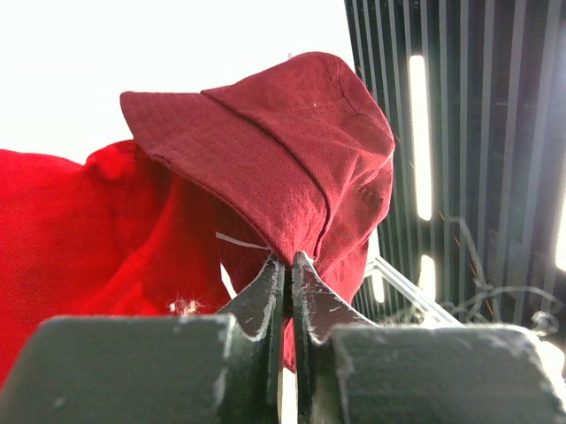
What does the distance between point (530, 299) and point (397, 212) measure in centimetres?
130.4

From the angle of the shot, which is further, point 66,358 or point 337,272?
point 337,272

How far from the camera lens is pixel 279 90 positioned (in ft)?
0.602

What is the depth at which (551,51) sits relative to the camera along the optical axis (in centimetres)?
163.5

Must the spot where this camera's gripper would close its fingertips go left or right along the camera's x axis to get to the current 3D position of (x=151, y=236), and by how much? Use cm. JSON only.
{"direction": "left", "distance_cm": 6.5}

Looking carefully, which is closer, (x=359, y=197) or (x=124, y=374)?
(x=124, y=374)

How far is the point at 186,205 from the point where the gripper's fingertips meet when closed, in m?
0.060

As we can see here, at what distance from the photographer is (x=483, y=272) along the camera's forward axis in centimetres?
258.4

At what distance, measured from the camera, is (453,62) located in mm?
2173

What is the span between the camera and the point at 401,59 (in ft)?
8.428

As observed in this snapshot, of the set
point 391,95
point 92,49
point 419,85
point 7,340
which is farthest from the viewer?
point 391,95

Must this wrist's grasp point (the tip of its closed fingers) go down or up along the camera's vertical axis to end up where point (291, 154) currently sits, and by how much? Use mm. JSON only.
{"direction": "up", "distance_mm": 47}

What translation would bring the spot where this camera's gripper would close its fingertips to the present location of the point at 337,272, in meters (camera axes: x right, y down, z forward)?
(0.027, 0.014, 0.044)

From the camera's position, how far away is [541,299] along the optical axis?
2204 millimetres

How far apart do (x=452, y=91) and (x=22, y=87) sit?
7.640 feet

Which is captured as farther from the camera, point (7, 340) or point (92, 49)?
point (92, 49)

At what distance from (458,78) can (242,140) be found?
247.5cm

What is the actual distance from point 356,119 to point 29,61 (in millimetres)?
696

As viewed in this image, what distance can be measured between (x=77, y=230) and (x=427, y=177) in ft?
9.280

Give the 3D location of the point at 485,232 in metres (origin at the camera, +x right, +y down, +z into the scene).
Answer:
(1.404, 0.143, 2.437)

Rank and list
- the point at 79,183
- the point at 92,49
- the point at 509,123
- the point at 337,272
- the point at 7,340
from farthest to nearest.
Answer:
the point at 509,123 → the point at 92,49 → the point at 337,272 → the point at 79,183 → the point at 7,340

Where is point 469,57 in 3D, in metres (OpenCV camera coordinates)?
(1.096, -0.935, 2.062)

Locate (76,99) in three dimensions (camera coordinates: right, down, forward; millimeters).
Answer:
(-410, -220, 664)

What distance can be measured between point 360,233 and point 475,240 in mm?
2713

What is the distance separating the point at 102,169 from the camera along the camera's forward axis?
173 mm

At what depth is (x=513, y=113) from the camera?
6.287 ft

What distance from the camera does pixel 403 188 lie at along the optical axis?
307.0 centimetres
